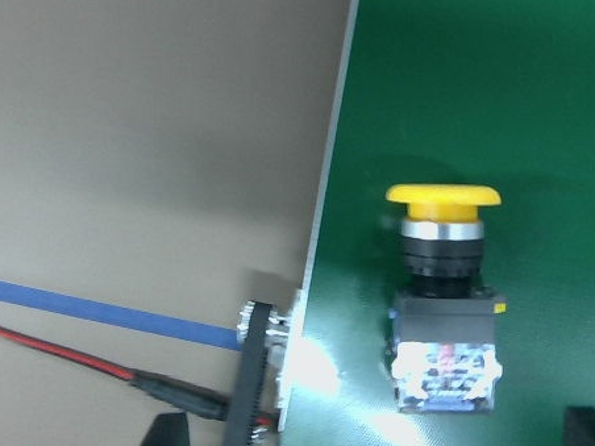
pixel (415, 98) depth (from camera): 23.2cm
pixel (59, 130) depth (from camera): 33.3cm
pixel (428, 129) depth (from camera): 23.2cm
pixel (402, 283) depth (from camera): 23.4cm
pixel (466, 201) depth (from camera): 21.3cm
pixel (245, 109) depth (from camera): 32.2cm
